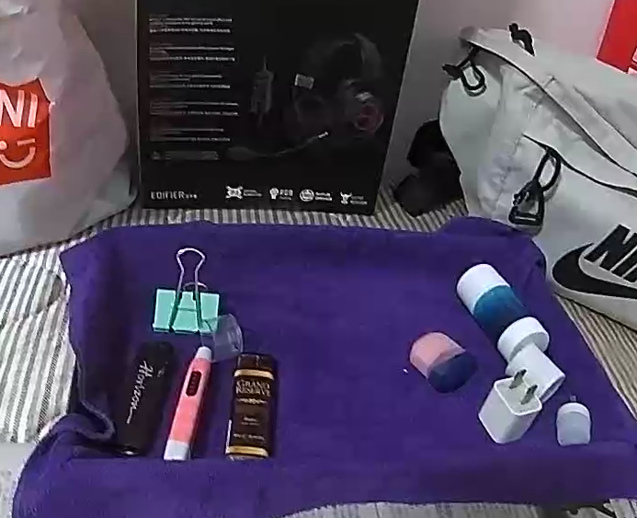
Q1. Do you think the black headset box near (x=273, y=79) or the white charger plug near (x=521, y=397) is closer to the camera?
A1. the white charger plug

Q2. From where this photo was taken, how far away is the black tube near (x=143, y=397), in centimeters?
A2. around 29.8 cm

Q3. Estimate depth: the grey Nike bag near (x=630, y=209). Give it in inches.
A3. around 16.3 in

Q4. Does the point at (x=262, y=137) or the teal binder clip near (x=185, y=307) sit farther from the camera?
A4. the point at (x=262, y=137)

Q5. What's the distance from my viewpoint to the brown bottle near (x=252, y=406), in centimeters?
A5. around 30.5 cm

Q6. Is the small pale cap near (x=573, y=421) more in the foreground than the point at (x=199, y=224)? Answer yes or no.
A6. yes

